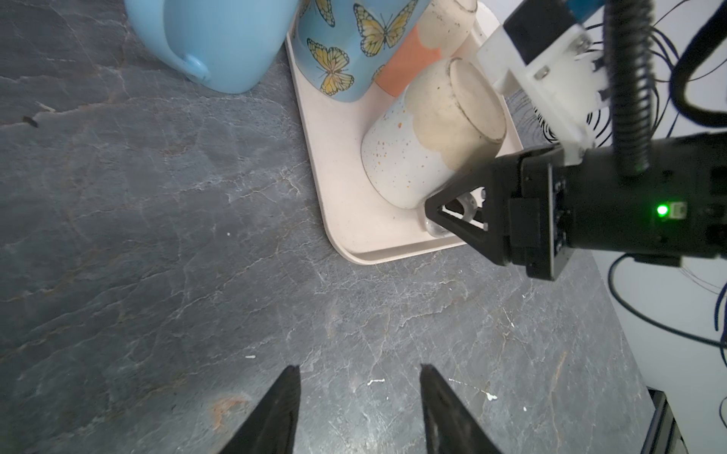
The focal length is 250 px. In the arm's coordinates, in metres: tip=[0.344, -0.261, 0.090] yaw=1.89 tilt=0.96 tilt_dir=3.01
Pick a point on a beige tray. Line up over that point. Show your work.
Beige tray: at (338, 204)
Spot straight below the gripper: (287, 361)
Error right in the picture ≈ 0.030 m
Error up in the picture ≈ 0.108 m
Picture right, in the arm's axes = (cos(yaw), sin(yaw)) = (cos(1.89), sin(1.89)) = (-0.314, 0.949)
Picture up, in the arm's axes = (-sin(yaw), cos(yaw)) = (-0.949, -0.314)
Move = error right * picture right + error up * picture up = 0.030 * (-0.314, 0.949) + 0.108 * (-0.949, -0.314) = (-0.112, -0.005) m
Goal = tip + move = (0.344, -0.261) + (-0.112, -0.005) = (0.232, -0.266) m
Length of the move = sqrt((-0.112)^2 + (-0.005)^2) = 0.112 m
Already lined up (within 0.02 m)? 0.112 >= 0.02, so no
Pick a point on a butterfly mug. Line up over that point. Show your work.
Butterfly mug: at (345, 47)
Spot straight below the gripper: (287, 361)
Error right in the picture ≈ 0.009 m
Error up in the picture ≈ 0.210 m
Picture right, in the arm's axes = (cos(yaw), sin(yaw)) = (cos(1.89), sin(1.89)) = (-0.314, 0.949)
Picture up, in the arm's axes = (-sin(yaw), cos(yaw)) = (-0.949, -0.314)
Move = error right * picture right + error up * picture up = 0.009 * (-0.314, 0.949) + 0.210 * (-0.949, -0.314) = (-0.202, -0.057) m
Goal = tip + move = (0.344, -0.261) + (-0.202, -0.057) = (0.142, -0.318) m
Length of the move = sqrt((-0.202)^2 + (-0.057)^2) = 0.210 m
Already lined up (within 0.02 m)? 0.210 >= 0.02, so no
